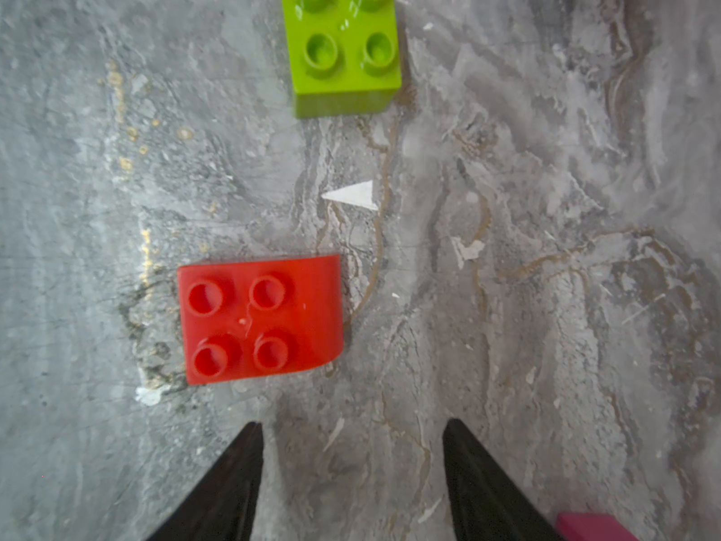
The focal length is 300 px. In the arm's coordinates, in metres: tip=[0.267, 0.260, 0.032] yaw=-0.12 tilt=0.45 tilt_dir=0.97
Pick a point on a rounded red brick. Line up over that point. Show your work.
Rounded red brick: pixel (262, 319)
Spot straight below the gripper: (345, 403)
Gap right in the picture ≈ -0.030 m
Gap up in the picture ≈ 0.037 m
Picture right, in the arm's axes = (cos(yaw), sin(yaw)) = (cos(-0.12), sin(-0.12)) = (0.993, -0.120)
Picture up, in the arm's axes = (-sin(yaw), cos(yaw)) = (0.120, 0.993)
Move = gap right · picture right + gap up · picture up = -0.030 · (0.993, -0.120) + 0.037 · (0.120, 0.993) = (-0.025, 0.040) m
New position = tip + move = (0.267, 0.260) + (-0.025, 0.040) = (0.242, 0.300) m
Distance to move = √((-0.025)² + 0.040²) = 0.047 m
Lined up already (within 0.02 m)? 0.047 ≥ 0.02, so no
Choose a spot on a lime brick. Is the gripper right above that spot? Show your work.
Lime brick: pixel (344, 56)
Spot straight below the gripper: (345, 403)
Gap right in the picture ≈ -0.005 m
Gap up in the picture ≈ 0.108 m
Picture right, in the arm's axes = (cos(yaw), sin(yaw)) = (cos(-0.12), sin(-0.12)) = (0.993, -0.120)
Picture up, in the arm's axes = (-sin(yaw), cos(yaw)) = (0.120, 0.993)
Move = gap right · picture right + gap up · picture up = -0.005 · (0.993, -0.120) + 0.108 · (0.120, 0.993) = (0.008, 0.108) m
New position = tip + move = (0.267, 0.260) + (0.008, 0.108) = (0.275, 0.368) m
Distance to move = √(0.008² + 0.108²) = 0.108 m
Lined up (within 0.02 m)? 0.108 ≥ 0.02, so no
